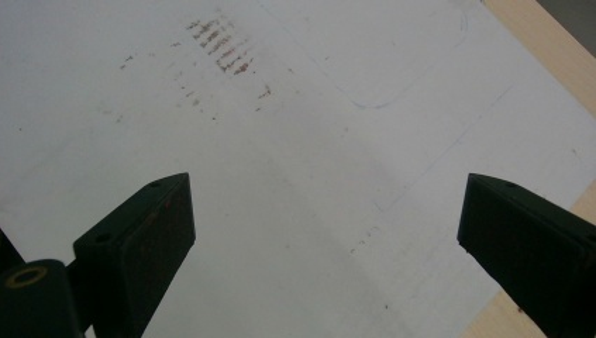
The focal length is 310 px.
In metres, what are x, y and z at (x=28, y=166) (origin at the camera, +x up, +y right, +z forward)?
(0.002, -0.226, 0.255)

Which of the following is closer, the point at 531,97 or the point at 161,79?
the point at 161,79

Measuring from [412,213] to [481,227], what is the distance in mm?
205

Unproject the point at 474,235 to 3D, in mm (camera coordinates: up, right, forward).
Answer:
(-20, 53, 92)

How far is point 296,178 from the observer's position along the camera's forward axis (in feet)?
0.915

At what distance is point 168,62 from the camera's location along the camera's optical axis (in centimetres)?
28.8

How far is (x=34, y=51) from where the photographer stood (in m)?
0.276

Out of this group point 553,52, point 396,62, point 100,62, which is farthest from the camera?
point 553,52

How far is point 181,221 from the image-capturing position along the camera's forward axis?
8.8 cm

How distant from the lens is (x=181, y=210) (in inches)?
3.45

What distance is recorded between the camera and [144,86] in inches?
11.03

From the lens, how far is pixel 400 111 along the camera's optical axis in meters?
0.305

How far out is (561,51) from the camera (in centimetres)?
35.7

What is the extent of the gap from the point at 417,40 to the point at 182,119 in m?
0.255

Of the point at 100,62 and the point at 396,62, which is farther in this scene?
the point at 396,62

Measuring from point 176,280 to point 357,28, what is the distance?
296 millimetres

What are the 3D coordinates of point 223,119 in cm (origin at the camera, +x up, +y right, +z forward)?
(4.6, -6.9, 28.2)

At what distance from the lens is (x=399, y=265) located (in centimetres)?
27.3

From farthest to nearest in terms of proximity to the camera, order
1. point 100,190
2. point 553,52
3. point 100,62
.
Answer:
point 553,52 > point 100,62 > point 100,190

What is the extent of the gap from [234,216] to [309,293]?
3.60 inches

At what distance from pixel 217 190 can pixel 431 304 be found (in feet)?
0.701

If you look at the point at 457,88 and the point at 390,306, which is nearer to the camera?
the point at 390,306

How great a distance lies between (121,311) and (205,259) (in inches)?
7.99
